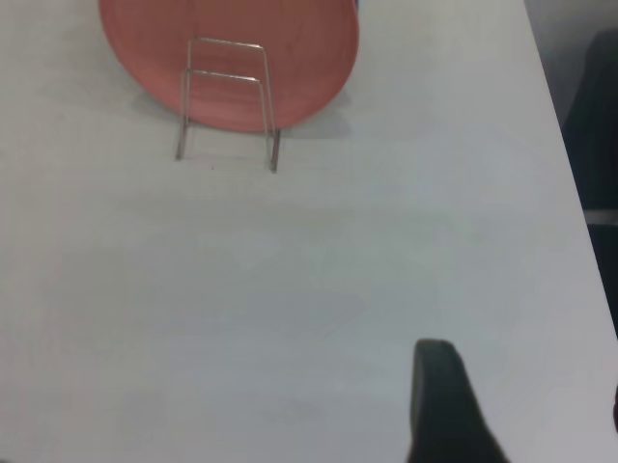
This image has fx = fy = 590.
Between the spot at [22, 135] and the spot at [569, 438], the one more in the foreground is the spot at [569, 438].
The spot at [544, 292] lies at roughly 19.2 inches from the camera.
The distance between the camera and the spot at [611, 364] comes out to 18.1 inches.
Between the spot at [195, 104] and the spot at [143, 321], the distance is 8.2 inches.
The distance of the spot at [22, 135] from the spot at [544, 292] is about 18.4 inches.
Of the spot at [143, 321] and the spot at [195, 104], the one in front from the camera's view is the spot at [143, 321].
